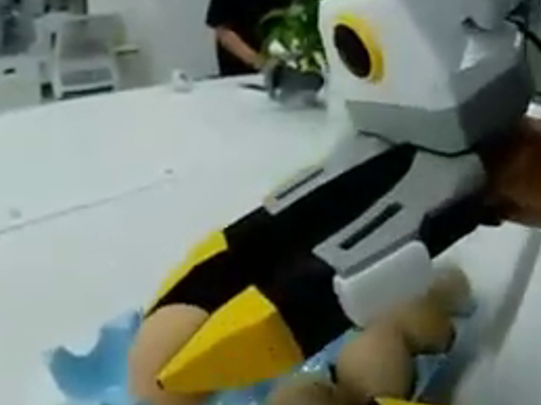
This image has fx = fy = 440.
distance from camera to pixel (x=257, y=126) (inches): 31
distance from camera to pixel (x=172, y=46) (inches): 122
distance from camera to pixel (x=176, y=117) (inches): 33
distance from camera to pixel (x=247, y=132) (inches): 30
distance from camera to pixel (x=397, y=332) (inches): 8
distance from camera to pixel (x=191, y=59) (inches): 127
